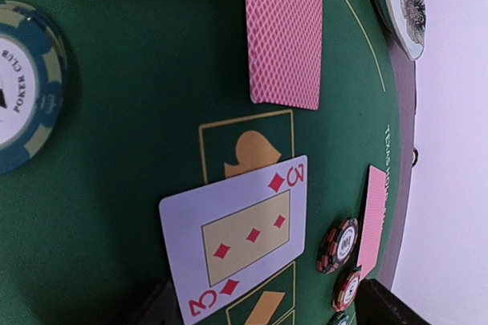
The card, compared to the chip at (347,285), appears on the left side in the image.
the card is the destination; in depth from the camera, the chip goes closer
